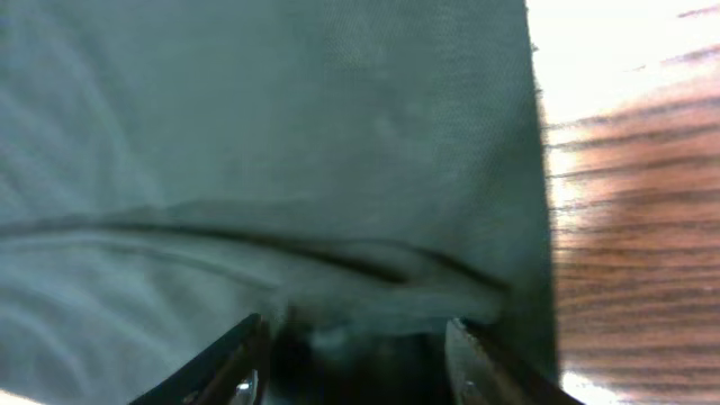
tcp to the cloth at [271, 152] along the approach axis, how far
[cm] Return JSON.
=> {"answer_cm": 3.6}
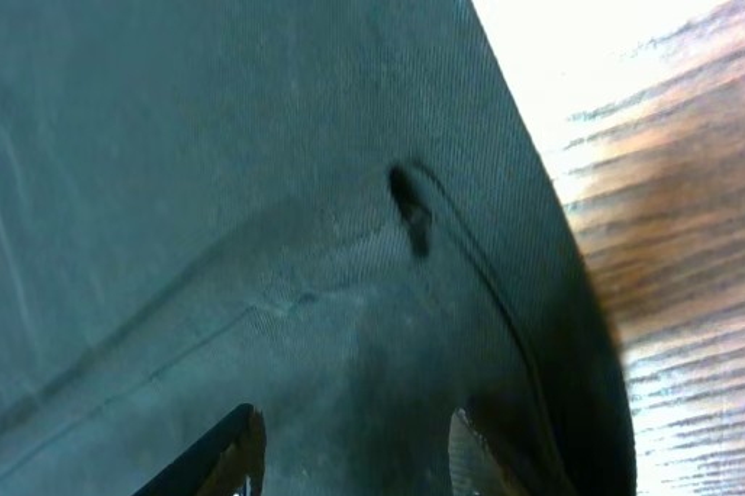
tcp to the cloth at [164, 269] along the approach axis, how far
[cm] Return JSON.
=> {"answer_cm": 7.6}
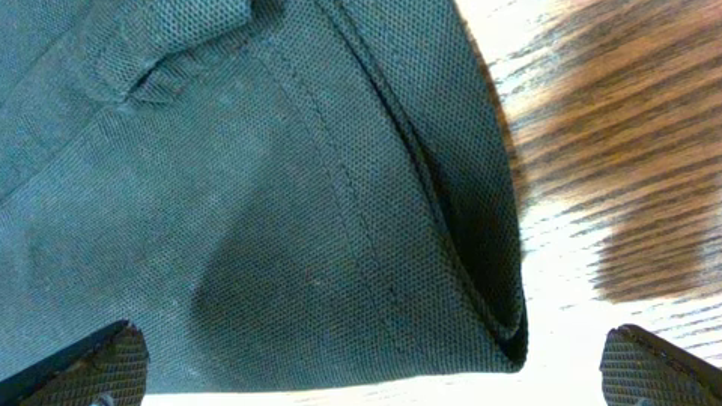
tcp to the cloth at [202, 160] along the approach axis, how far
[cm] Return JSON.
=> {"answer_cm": 3.8}
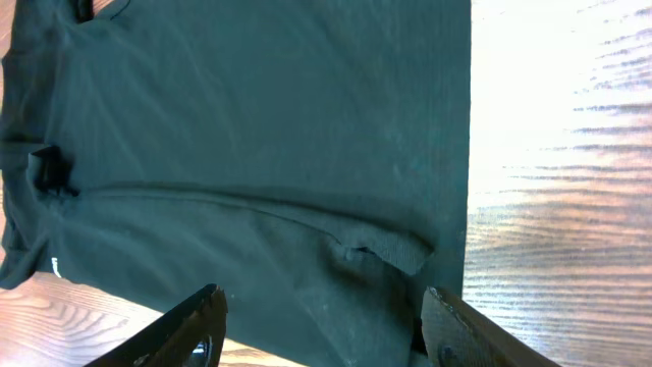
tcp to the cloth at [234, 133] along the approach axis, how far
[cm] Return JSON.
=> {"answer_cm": 17.8}
